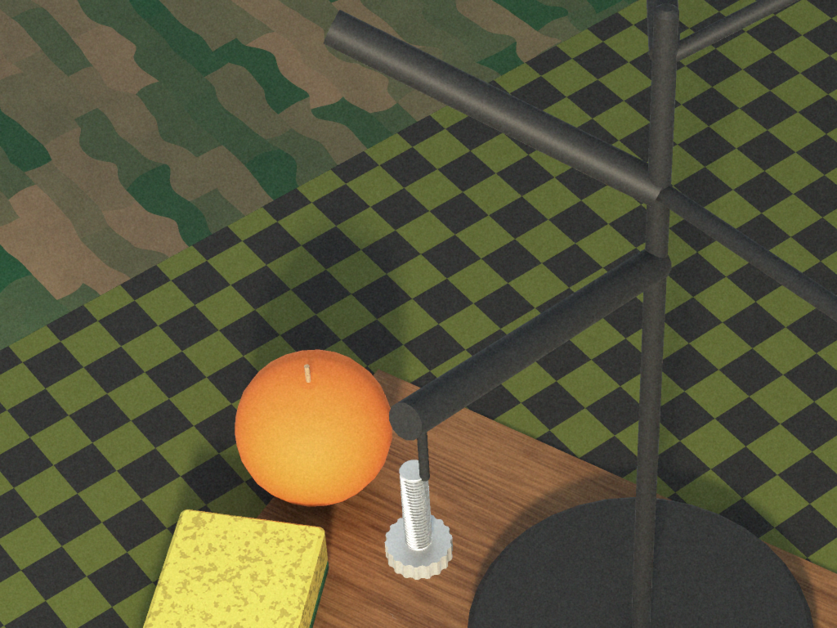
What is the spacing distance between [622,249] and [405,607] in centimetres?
25.2

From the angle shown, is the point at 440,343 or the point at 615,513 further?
the point at 440,343

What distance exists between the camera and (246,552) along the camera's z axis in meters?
1.119

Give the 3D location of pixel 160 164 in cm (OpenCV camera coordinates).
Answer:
(-24.3, -14.1, 230.6)

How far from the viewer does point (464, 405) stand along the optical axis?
82.1 centimetres

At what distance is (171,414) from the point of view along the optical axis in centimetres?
121.8

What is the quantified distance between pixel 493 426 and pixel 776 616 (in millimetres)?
179

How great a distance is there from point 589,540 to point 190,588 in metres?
0.186

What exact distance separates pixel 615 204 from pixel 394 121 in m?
1.045

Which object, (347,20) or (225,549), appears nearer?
(347,20)

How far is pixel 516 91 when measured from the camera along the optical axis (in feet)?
4.479

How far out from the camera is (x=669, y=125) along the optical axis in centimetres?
86.4

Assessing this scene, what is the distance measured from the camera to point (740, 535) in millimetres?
1134

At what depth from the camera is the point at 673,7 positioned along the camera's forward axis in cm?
82.8

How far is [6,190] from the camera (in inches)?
90.20

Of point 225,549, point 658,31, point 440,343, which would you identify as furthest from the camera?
point 440,343

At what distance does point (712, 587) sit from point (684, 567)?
0.054 ft

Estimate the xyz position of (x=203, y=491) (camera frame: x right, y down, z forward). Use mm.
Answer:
(-104, 86, 1184)

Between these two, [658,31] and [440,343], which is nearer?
[658,31]

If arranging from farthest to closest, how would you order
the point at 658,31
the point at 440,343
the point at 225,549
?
1. the point at 440,343
2. the point at 225,549
3. the point at 658,31

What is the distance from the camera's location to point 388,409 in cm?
115.6

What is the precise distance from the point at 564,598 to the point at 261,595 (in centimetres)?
13.8

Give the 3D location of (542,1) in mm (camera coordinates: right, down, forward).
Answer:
(124, -312, 2440)
